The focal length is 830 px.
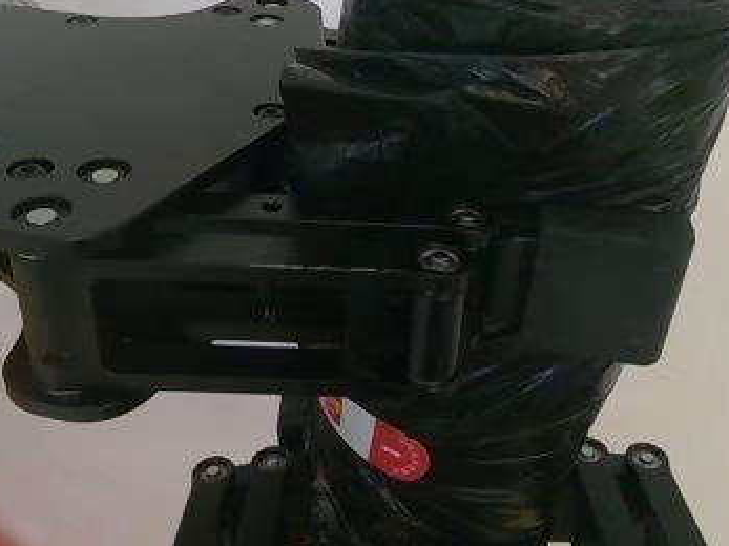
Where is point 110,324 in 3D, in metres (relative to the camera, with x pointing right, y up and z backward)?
(-0.032, -0.006, -0.107)

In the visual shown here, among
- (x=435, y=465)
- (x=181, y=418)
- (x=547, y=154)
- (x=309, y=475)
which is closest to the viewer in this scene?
(x=547, y=154)

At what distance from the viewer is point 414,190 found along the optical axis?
0.353 ft

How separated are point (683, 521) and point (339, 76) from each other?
92 millimetres

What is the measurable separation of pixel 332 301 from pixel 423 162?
0.83 inches

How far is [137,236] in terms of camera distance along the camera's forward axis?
104mm

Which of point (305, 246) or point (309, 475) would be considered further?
point (309, 475)

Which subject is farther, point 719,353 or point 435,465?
point 719,353

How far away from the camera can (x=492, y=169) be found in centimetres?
10.3

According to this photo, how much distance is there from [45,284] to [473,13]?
61mm

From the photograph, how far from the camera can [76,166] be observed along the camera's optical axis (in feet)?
0.361

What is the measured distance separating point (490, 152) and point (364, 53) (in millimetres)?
20

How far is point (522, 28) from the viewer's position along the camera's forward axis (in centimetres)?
9.7

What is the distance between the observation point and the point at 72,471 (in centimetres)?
38.4

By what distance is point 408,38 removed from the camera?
4.11 inches

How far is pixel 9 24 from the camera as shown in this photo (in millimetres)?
131

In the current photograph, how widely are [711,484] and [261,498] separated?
16.9 centimetres

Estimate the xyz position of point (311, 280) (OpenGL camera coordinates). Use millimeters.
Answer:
(-6, -1, -102)

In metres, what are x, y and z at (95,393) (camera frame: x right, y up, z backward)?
(-0.036, -0.016, -0.113)

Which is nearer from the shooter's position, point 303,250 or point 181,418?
point 303,250

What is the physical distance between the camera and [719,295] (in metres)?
0.244

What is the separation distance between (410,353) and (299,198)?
2.6cm

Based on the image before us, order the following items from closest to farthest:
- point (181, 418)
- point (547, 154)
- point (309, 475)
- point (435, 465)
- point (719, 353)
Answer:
point (547, 154) → point (435, 465) → point (309, 475) → point (719, 353) → point (181, 418)
